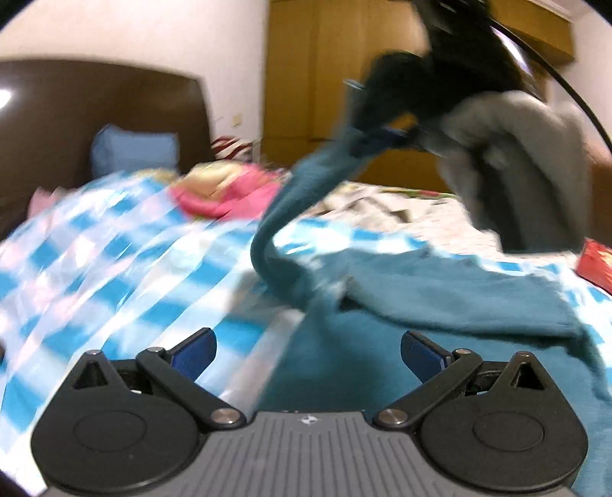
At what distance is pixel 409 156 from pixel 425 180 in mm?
221

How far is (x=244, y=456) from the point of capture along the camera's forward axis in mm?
47

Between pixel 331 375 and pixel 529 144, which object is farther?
pixel 331 375

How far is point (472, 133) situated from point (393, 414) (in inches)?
5.59

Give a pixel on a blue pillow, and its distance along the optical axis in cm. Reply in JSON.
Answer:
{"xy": [134, 149], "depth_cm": 69.4}

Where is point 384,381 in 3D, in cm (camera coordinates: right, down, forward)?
(6.6, 10.1, 22.9)

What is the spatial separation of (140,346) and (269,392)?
0.155 m

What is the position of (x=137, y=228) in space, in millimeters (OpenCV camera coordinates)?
(-325, -72, 468)

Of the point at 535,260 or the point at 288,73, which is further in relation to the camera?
the point at 288,73

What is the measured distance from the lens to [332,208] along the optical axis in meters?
0.758

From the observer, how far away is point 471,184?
0.443 feet

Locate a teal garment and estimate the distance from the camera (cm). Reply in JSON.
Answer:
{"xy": [440, 291], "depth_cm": 37.4}

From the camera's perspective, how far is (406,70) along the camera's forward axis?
125 millimetres

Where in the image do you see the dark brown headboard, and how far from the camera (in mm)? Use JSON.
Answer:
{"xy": [96, 115], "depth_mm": 597}

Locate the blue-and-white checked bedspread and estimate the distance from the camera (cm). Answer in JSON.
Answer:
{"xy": [115, 252], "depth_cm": 39.9}

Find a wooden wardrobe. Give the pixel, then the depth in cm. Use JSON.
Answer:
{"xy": [325, 69], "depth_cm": 178.8}

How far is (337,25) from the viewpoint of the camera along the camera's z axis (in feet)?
5.211

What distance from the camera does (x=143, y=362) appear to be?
0.079 metres

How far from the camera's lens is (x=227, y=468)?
0.043 m

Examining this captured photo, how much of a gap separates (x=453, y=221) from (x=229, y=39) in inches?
68.20

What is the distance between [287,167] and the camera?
7.212 ft

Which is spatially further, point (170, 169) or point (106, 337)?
point (170, 169)
